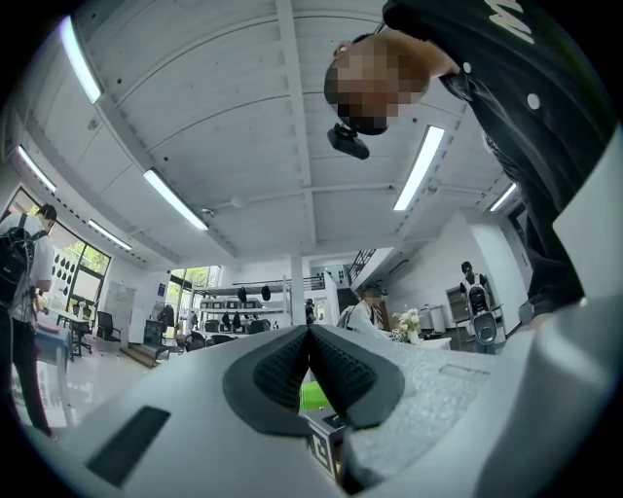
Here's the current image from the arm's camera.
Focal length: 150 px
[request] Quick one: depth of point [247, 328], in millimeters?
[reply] 2357 millimeters
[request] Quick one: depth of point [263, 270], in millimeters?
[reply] 7081 millimeters
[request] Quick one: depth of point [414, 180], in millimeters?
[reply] 1463 millimeters
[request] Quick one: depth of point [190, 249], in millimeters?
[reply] 3081 millimeters
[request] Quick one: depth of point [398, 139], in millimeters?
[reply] 1348 millimeters
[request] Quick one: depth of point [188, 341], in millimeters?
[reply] 1112 millimeters
